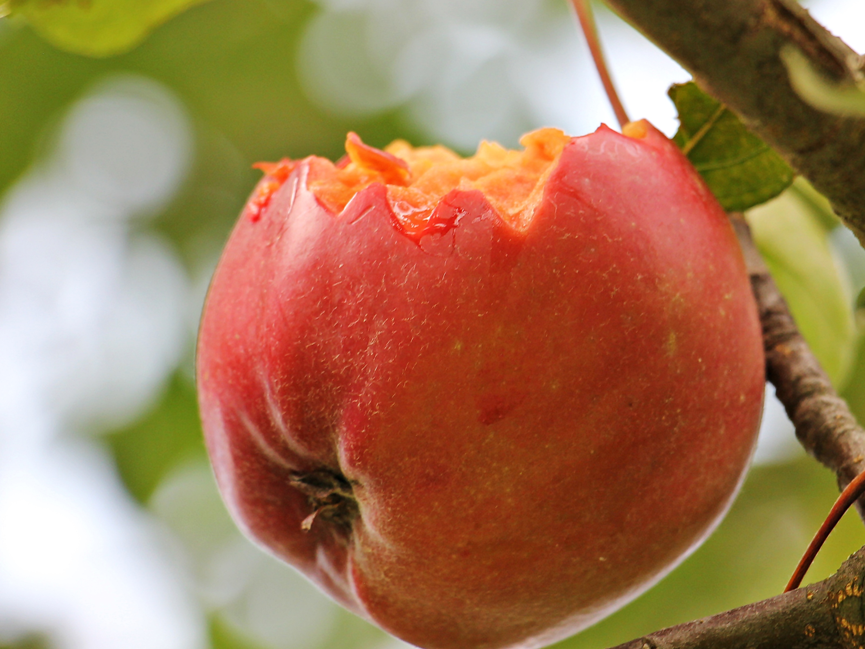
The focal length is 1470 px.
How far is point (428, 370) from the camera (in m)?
0.19
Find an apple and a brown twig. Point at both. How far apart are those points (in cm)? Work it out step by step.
Apple: pixel (483, 381), depth ≈ 18.8 cm
Brown twig: pixel (809, 389), depth ≈ 23.3 cm
Gap across the image ≈ 5.0 cm
Depth gap = 23.3 - 18.8 = 4.5 cm
Straight-line distance = √(gap across the image² + depth gap²) = √(5.0² + 4.5²) = 6.7 cm
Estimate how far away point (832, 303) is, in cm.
29.4
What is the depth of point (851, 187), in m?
0.17
